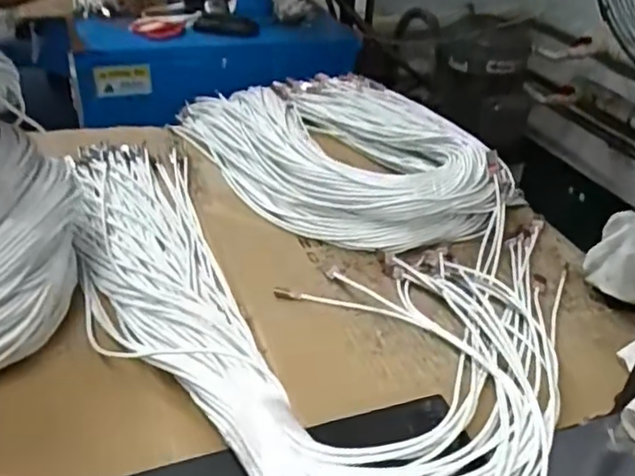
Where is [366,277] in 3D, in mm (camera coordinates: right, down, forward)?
(50, 40, 636)

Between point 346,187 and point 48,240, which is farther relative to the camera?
point 346,187

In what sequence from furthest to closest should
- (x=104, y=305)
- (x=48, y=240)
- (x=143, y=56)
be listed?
(x=143, y=56) → (x=104, y=305) → (x=48, y=240)

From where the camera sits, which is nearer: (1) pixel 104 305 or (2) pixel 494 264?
(1) pixel 104 305

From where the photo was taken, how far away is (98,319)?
0.567 metres

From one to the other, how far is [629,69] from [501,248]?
1.853 m

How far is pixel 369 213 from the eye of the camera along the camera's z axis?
2.123 ft

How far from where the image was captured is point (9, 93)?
524 mm

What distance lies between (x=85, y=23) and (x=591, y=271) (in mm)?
1027

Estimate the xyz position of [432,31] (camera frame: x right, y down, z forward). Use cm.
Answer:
(33.7, -60.0, 183.7)

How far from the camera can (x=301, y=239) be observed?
2.230ft

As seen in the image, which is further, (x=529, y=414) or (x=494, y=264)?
(x=494, y=264)

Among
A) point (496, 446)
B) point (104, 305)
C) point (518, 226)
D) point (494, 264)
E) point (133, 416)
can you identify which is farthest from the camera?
point (518, 226)

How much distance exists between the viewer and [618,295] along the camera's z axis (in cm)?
56.7

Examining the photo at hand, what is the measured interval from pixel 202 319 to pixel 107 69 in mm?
791

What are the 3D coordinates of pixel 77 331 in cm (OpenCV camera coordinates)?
(-19.5, 7.7, 53.2)

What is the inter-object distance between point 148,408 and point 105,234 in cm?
23.9

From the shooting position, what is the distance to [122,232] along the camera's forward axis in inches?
25.34

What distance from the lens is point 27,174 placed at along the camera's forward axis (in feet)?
1.762

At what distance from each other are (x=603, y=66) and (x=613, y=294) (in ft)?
6.163

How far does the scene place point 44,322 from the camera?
521 millimetres

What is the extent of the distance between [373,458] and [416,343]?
178mm

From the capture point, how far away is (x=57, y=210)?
53.5cm
